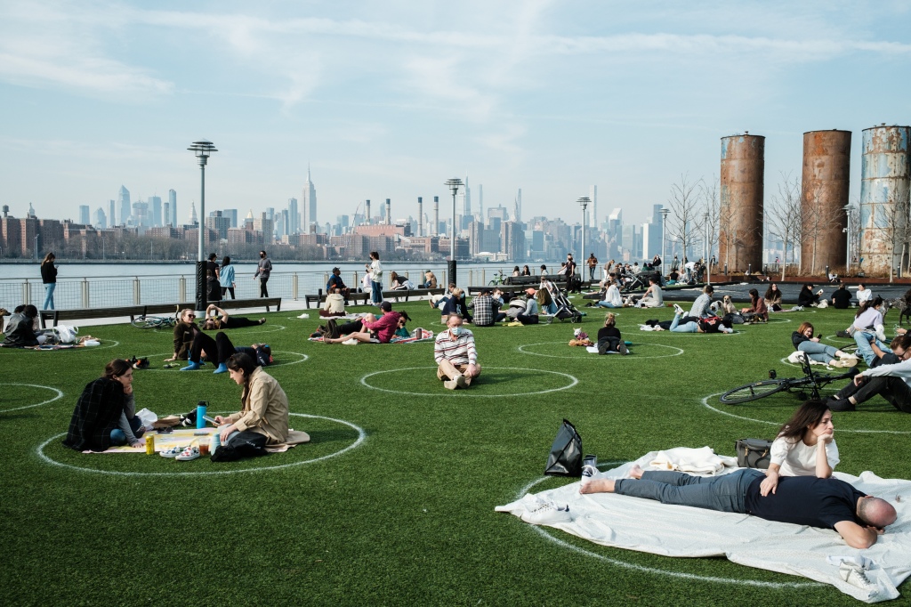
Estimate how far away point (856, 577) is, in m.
5.754
